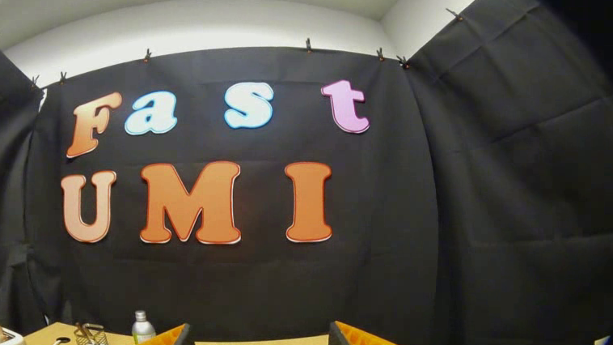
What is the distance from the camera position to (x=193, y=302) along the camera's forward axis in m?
0.748

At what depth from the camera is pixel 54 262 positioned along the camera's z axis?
0.693 meters

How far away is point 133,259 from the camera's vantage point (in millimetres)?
759

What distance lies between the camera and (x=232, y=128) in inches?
38.14

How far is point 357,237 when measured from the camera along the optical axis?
0.915 meters

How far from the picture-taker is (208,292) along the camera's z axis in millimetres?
768

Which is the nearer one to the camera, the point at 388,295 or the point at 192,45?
the point at 388,295

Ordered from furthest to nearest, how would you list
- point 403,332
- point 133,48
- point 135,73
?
point 133,48, point 135,73, point 403,332

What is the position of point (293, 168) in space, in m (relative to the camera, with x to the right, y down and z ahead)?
(-0.044, -0.016, 0.955)

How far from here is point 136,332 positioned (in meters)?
0.430

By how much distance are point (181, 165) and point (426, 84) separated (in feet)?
3.793

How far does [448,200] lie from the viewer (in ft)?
3.089

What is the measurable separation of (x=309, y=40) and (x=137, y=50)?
95.0cm

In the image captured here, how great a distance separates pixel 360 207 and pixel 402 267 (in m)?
0.306

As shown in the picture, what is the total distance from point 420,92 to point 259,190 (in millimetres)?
921

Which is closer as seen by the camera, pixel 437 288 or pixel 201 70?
pixel 437 288

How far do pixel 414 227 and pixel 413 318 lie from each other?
409 mm

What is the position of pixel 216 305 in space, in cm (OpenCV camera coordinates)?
(-29.9, 51.5, 75.7)

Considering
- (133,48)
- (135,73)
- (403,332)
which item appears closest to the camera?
(403,332)

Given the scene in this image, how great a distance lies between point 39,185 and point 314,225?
49.42 inches

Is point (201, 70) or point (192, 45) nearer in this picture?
point (201, 70)

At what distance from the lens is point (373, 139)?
3.482ft

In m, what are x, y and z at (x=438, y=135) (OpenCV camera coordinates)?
(0.565, -0.200, 1.029)
